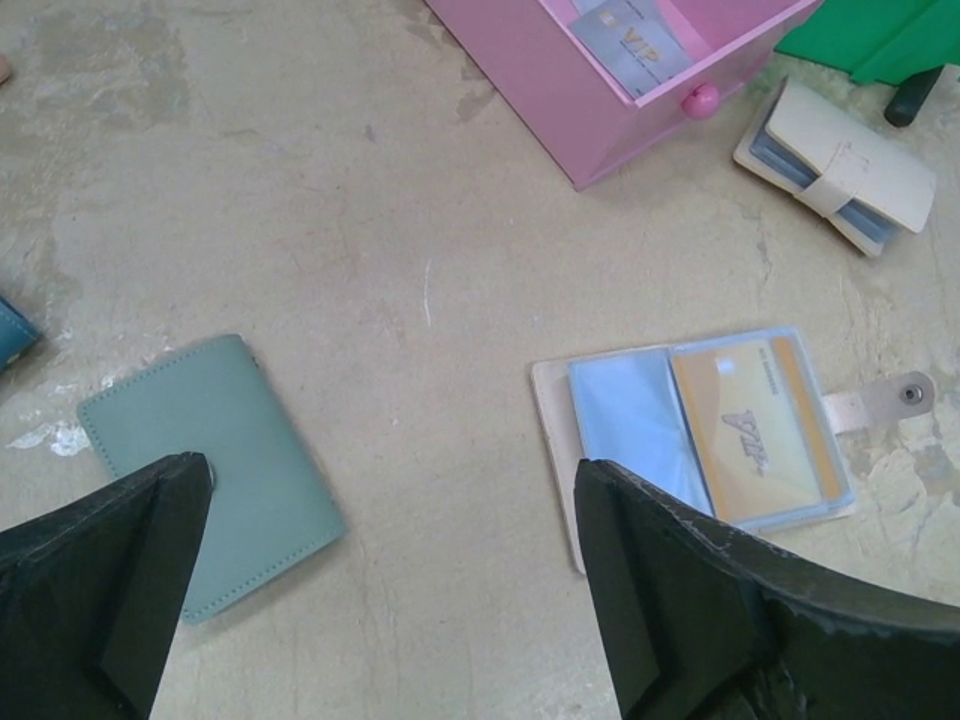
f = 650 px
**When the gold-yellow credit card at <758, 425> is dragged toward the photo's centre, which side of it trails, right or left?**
right

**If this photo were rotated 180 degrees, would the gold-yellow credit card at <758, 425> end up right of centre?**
no

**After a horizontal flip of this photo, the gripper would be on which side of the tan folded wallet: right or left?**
right

